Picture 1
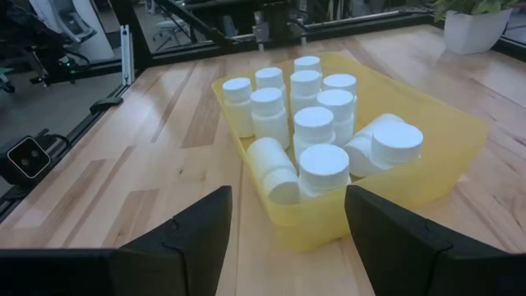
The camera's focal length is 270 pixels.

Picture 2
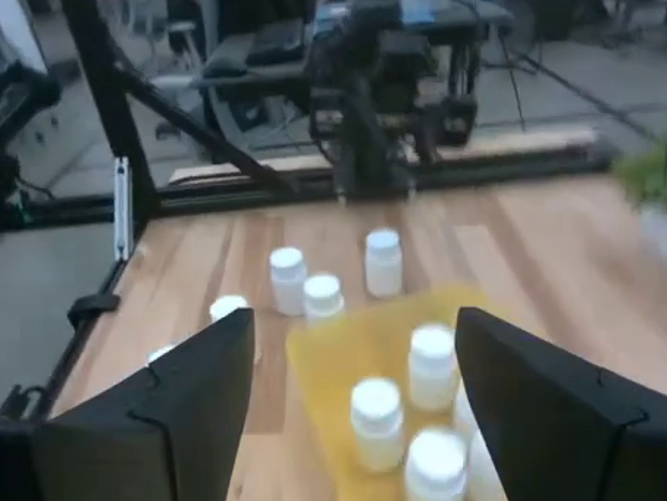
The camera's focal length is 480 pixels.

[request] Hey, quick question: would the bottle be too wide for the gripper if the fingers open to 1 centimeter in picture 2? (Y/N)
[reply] Y
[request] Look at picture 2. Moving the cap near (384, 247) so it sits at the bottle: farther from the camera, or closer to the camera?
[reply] closer
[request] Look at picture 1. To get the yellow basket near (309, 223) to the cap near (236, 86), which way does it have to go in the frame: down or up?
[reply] up
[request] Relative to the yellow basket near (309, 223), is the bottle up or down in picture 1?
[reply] up
